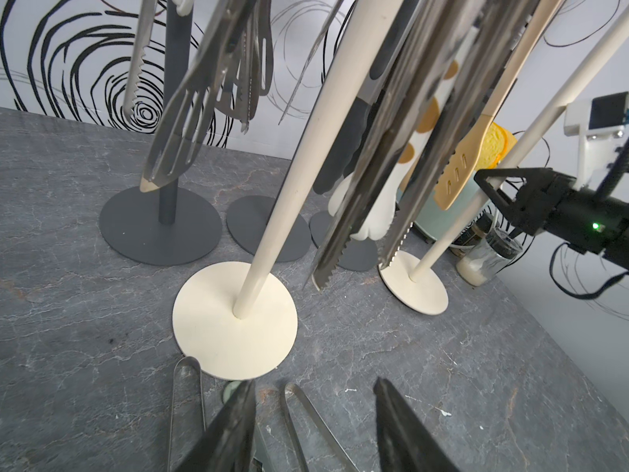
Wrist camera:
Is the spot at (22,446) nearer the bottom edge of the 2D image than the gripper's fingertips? Yes
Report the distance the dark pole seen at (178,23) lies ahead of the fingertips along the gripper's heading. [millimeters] ~199 mm
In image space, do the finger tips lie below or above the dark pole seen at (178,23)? Below
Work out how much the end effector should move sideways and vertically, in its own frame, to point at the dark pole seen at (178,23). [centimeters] Left by 10.8 cm; up by 13.7 cm
